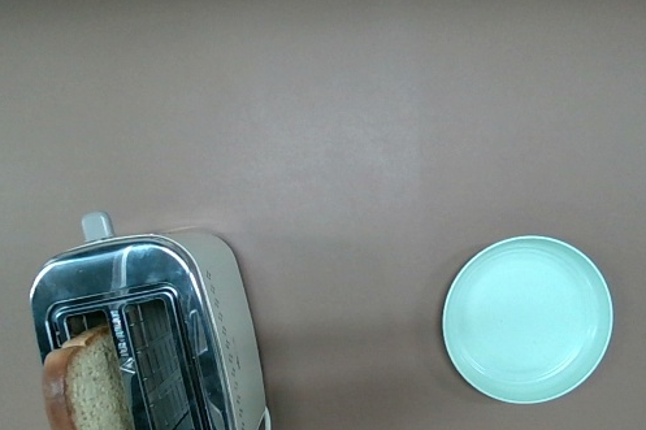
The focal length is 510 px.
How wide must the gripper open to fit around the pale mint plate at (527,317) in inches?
7.8

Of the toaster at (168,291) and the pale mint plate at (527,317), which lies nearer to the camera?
toaster

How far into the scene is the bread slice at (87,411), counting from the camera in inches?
16.0

